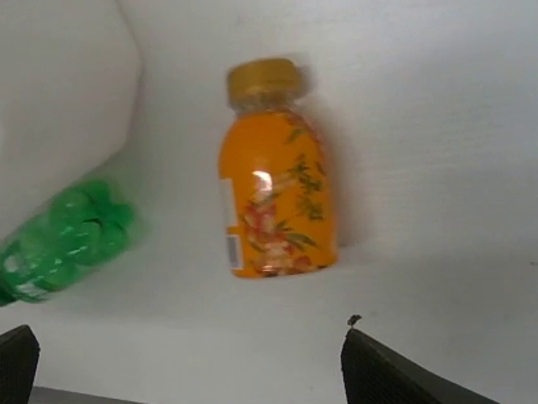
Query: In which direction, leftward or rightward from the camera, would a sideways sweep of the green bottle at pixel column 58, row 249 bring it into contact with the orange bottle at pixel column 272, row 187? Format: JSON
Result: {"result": "rightward"}
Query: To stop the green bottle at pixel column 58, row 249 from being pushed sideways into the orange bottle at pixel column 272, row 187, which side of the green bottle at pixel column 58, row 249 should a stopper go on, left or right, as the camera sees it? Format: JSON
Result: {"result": "right"}
